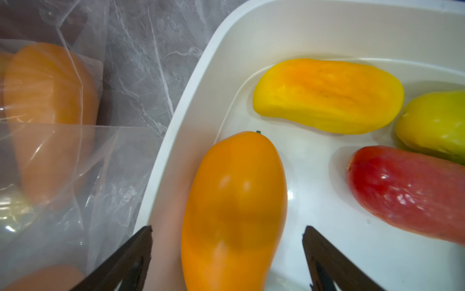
Prompt: How far are the fingers' ends from the smooth orange mango at 236,208, in millimeters? No need to be exact.
Response: 25

